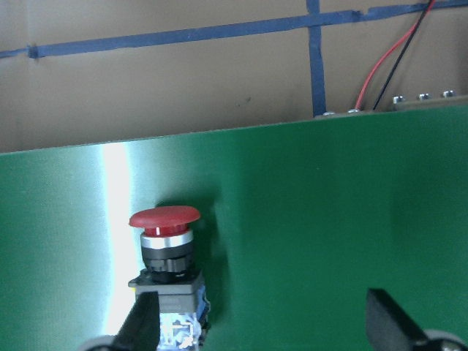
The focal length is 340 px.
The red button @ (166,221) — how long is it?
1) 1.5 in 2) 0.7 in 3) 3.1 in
1
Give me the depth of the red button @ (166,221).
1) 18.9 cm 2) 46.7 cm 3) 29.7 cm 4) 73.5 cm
1
